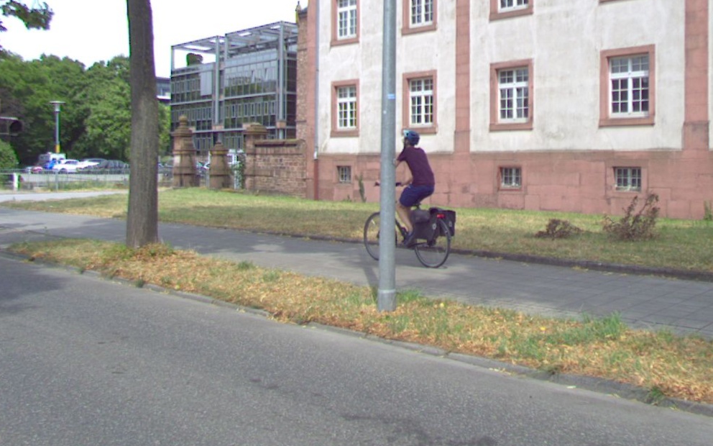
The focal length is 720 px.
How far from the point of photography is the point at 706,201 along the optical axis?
16.6 meters

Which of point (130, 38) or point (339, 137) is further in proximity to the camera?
point (339, 137)

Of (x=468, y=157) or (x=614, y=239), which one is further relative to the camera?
(x=468, y=157)

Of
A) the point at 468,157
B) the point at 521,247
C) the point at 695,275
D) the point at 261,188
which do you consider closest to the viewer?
the point at 695,275

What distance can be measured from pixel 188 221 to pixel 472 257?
29.1ft

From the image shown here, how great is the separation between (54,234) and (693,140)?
47.8ft

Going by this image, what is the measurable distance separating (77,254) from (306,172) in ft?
54.3

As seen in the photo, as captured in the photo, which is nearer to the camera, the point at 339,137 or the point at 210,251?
the point at 210,251

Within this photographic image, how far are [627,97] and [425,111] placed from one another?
665 cm

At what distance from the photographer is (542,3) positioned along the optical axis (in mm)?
19772

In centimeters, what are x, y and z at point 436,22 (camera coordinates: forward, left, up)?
(2270, -262, 632)

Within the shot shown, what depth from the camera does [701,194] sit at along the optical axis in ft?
54.7

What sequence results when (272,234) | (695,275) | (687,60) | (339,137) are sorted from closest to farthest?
1. (695,275)
2. (272,234)
3. (687,60)
4. (339,137)

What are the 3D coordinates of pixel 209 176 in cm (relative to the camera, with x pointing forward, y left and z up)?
(3277, 643, 207)

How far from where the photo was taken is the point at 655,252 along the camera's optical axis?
943 cm

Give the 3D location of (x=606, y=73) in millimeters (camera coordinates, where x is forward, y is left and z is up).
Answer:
(18447, -6744, 3880)

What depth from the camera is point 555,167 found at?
19701mm

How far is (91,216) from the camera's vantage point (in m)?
20.2

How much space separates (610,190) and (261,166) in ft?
51.6

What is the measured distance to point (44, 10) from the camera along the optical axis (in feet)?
72.9

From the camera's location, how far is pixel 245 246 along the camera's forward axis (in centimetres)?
1266

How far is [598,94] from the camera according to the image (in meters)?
18.6

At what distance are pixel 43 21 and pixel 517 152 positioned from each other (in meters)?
14.5
